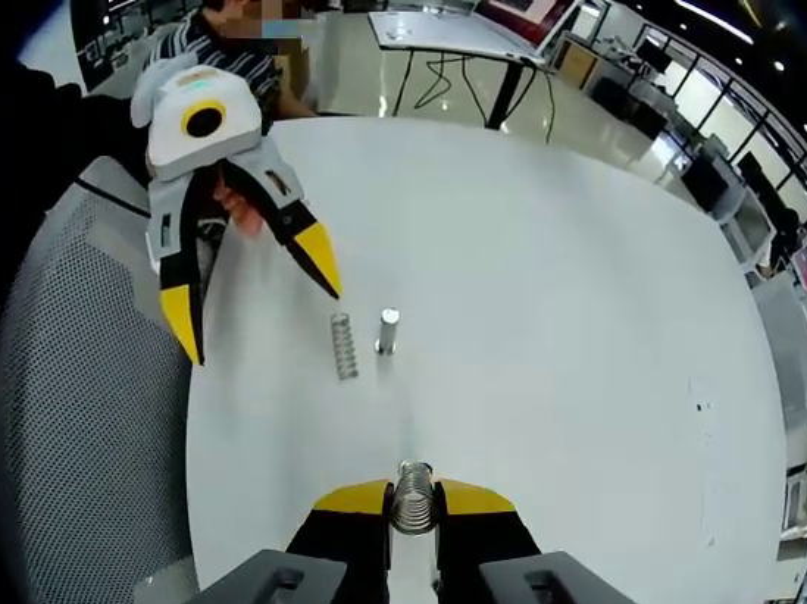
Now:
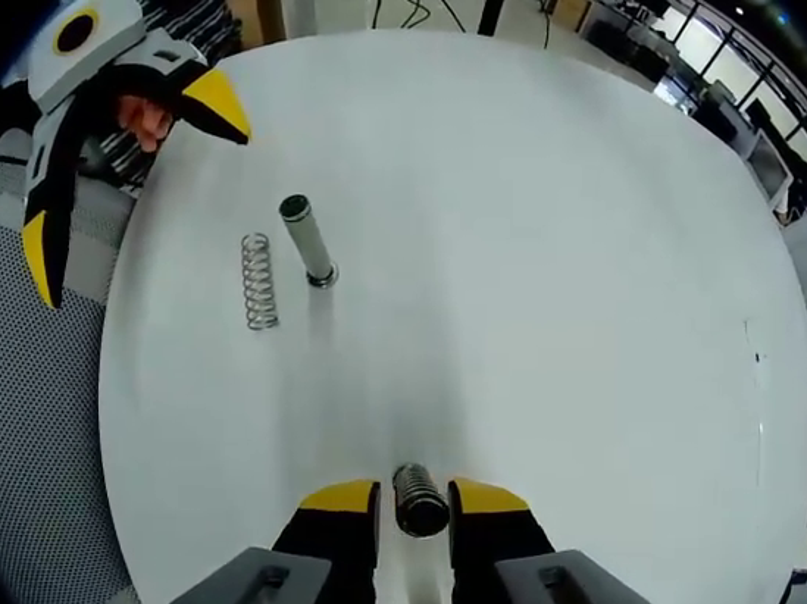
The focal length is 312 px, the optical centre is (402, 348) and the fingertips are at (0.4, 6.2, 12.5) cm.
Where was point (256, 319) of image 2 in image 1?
[343, 371]
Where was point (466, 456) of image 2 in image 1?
[469, 471]
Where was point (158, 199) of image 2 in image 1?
[243, 267]
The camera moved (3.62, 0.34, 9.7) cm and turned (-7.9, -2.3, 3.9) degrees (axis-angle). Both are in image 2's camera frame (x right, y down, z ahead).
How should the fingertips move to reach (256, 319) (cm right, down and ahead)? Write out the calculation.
Match in image 1: (343, 371)
Lens distortion: too large to triangulate
Estimated depth ≈ 14.6 cm
Right of the camera ≈ -7.4 cm
Down from the camera ≈ -1.5 cm
From the fingertips = (right, down, depth) - fingertips = (-7.4, -1.5, 14.6) - (0.4, 6.2, 12.5) = (-7.8, -7.7, 2.1) cm
Between the fingers? no
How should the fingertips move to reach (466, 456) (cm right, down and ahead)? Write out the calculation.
Match in image 1: (469, 471)
Lens distortion: too large to triangulate
Estimated depth ≈ 13.5 cm
Right of the camera ≈ 2.9 cm
Down from the camera ≈ 5.0 cm
From the fingertips = (right, down, depth) - fingertips = (2.9, 5.0, 13.5) - (0.4, 6.2, 12.5) = (2.5, -1.2, 1.0) cm
Between the fingers? maybe
